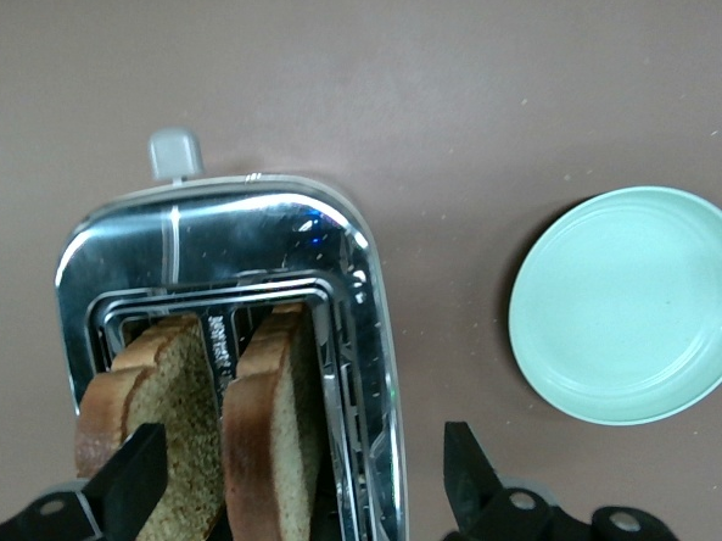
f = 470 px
- Starting at the middle of the photo, does the path to the mint-green plate at pixel (615,316) head towards or away from the right border?
A) towards
B) away from
- A
- From the camera's own point of view, is the toaster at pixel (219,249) toward its right or left?
A) right
B) left
- B
- Suppose someone pokes the toaster so it slides left in the picture; does it go away from the centre or toward the centre of the frame?
A) toward the centre
B) away from the centre
- B
- Pulling the mint-green plate at pixel (615,316) toward the side edge of the photo it's farthest from: left or right?
A) right
B) left
- B
